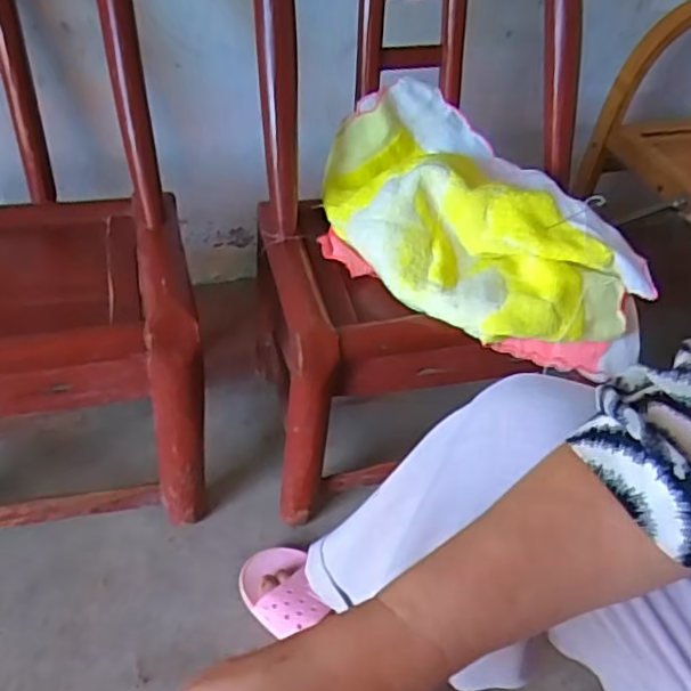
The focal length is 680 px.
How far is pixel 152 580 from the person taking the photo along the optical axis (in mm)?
764

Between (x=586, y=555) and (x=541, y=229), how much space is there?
44.1cm

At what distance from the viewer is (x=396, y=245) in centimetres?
69.1

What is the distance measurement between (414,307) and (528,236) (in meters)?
0.129

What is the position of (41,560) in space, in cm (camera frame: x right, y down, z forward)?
(-34.7, 24.5, 77.7)

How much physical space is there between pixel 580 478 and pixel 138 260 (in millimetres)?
531

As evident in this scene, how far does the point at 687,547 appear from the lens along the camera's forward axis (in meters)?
0.288

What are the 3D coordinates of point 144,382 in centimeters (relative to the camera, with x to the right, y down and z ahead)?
(-19.6, 3.6, 66.2)

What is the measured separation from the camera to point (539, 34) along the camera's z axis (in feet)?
3.375

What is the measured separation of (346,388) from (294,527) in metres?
0.228

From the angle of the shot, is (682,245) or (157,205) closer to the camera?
(157,205)

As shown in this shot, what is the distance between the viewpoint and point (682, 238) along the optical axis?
1108 millimetres

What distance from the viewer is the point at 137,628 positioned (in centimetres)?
72.4

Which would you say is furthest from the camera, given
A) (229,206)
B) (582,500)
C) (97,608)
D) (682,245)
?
(682,245)

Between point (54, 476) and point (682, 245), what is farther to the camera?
point (682, 245)

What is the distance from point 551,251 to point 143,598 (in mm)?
567

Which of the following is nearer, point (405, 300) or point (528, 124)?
point (405, 300)

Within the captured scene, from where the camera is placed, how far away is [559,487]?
0.297 metres

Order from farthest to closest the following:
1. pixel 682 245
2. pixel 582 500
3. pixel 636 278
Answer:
1. pixel 682 245
2. pixel 636 278
3. pixel 582 500

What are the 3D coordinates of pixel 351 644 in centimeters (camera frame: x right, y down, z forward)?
(0.2, 10.7, 24.4)

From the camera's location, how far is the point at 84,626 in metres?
0.723

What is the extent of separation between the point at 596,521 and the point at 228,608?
0.571 metres

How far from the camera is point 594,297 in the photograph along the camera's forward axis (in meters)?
0.664
